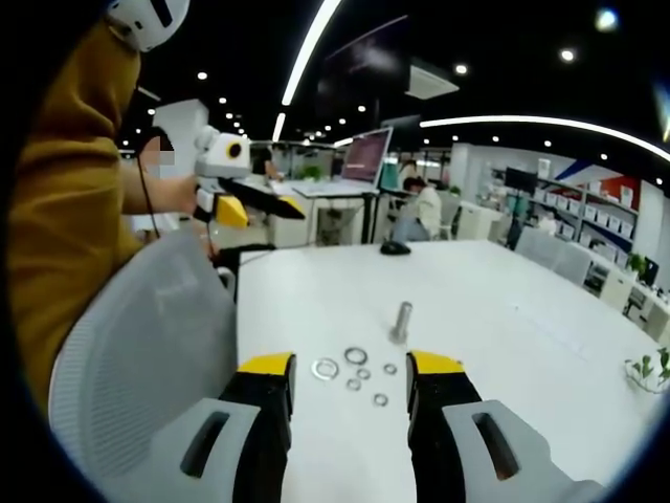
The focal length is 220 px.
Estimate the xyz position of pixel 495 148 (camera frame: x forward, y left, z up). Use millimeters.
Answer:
(3424, -3205, 2239)

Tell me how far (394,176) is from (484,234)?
51.16 inches

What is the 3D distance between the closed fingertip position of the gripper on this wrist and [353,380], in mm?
157

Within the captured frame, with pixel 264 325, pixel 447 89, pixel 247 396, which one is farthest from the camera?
pixel 447 89

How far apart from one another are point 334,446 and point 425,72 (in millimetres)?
2645

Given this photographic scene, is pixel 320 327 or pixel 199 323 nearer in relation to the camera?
pixel 199 323

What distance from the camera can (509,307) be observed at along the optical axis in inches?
16.73

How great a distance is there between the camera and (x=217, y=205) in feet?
0.728

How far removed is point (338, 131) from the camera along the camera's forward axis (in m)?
4.438

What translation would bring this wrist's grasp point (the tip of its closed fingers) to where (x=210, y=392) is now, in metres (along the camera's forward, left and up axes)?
(0.069, 0.161, -0.102)

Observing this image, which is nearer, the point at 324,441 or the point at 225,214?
the point at 324,441

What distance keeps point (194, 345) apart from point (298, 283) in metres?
0.273

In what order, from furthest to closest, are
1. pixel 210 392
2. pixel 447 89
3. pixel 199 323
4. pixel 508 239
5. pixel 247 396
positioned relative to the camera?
pixel 508 239
pixel 447 89
pixel 199 323
pixel 210 392
pixel 247 396

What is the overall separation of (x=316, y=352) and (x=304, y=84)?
410.4 cm

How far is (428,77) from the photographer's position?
5.419 ft

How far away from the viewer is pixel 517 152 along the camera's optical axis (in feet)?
9.945

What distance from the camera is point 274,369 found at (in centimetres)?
8.8

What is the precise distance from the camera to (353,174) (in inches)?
36.70

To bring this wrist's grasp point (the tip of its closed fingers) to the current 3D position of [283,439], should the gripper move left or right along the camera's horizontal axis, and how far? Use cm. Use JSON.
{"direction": "left", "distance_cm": 2.7}

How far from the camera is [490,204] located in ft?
8.349

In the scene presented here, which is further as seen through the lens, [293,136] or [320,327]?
[293,136]

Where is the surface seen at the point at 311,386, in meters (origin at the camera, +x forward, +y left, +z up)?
(0.235, 0.037, -0.159)

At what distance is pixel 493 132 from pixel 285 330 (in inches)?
201.22

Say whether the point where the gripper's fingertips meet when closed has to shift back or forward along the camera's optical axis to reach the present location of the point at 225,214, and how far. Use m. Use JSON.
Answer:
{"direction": "forward", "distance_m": 0.091}

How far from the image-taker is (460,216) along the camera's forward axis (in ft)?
8.308

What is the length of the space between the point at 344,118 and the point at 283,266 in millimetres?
4613

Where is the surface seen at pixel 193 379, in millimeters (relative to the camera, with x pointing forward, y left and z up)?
(183, 172, -143)
